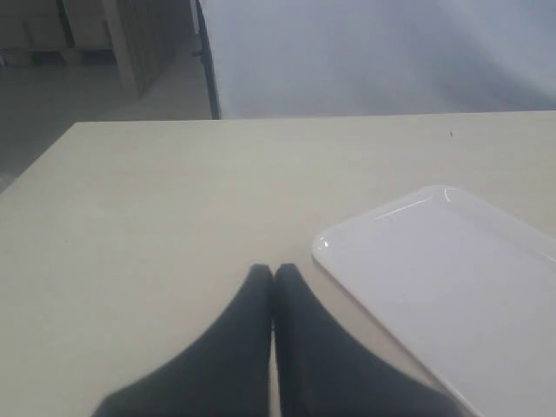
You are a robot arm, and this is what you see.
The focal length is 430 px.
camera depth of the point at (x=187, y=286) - 0.378 m
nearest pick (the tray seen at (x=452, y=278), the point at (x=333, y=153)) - The tray seen at (x=452, y=278)
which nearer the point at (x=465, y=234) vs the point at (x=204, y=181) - The point at (x=465, y=234)
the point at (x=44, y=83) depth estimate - 2.932 m
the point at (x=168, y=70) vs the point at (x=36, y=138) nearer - The point at (x=36, y=138)
